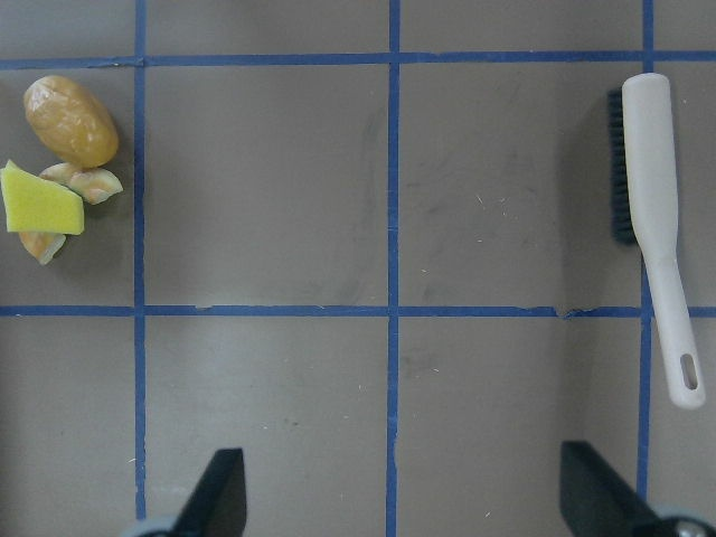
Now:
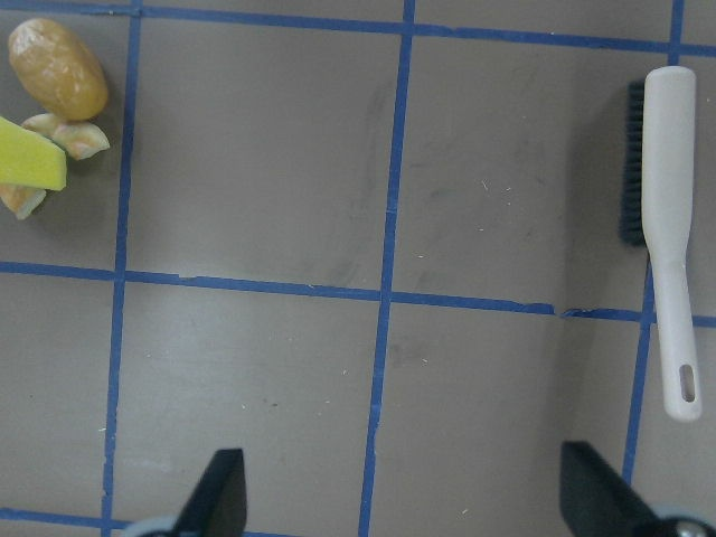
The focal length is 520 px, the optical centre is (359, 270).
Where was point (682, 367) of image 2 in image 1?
[683, 357]
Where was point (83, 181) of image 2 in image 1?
[100, 224]
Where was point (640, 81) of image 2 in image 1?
[617, 89]
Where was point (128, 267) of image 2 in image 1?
[146, 302]
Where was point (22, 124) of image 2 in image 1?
[41, 175]
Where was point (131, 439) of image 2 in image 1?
[160, 467]
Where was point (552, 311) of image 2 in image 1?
[554, 313]
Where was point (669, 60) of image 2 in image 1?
[644, 68]
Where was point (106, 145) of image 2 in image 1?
[120, 189]
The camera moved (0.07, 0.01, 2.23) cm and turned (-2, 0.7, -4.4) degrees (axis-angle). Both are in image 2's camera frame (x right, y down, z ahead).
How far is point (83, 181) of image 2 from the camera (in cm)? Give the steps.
In image 1: (100, 224)
Lens distortion: small
Without the rotation = (100, 224) rotated by (2, -0.7, 4.4) degrees = (96, 185)
Disparity in x = 96 - 83 = 13 px
Pixels from centre = 96 - 359 = -263 px
Depth = (focal length · move right - pixels from centre · move ahead) / disparity = (520 · 0.07 - (-263) · 2.23) / 13 = (36.4 - (-586.49)) / 13 = 622.89 / 13 = 47.9 cm
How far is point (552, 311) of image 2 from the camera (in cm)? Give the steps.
In image 1: (554, 313)
Lens distortion: small
Without the rotation = (554, 313) rotated by (2, -0.7, 4.4) degrees = (543, 309)
Disparity in x = 543 - 552 = -9 px, too small to triangulate
Estimated depth ≈ 47.2 cm
